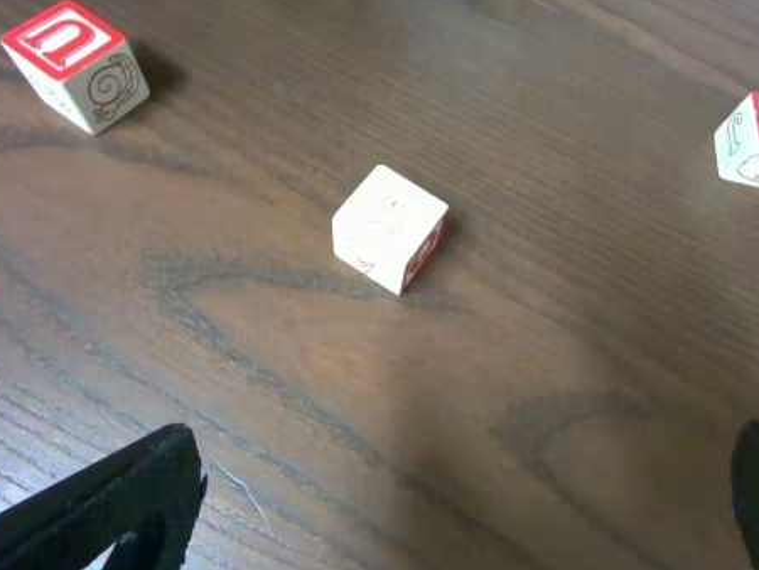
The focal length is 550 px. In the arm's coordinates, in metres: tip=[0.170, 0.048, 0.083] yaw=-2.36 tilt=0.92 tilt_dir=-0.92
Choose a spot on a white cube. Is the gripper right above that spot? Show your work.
White cube: at (66, 48)
Spot straight below the gripper: (408, 504)
Gap right in the picture ~ -0.134 m
Gap up in the picture ~ 0.146 m
Picture right, in the arm's axes = (cos(yaw), sin(yaw)) = (cos(-2.36), sin(-2.36)) = (-0.710, -0.704)
Picture up, in the arm's axes = (-sin(yaw), cos(yaw)) = (0.704, -0.710)
Move = gap right * picture right + gap up * picture up = -0.134 * (-0.710, -0.704) + 0.146 * (0.704, -0.710) = (0.198, -0.009) m
Target = tip + move = (0.170, 0.048) + (0.198, -0.009) = (0.368, 0.039) m
Distance to move = sqrt(0.198**2 + (-0.009)**2) = 0.198 m
Lined up (within 0.02 m)? 0.198 >= 0.02, so no
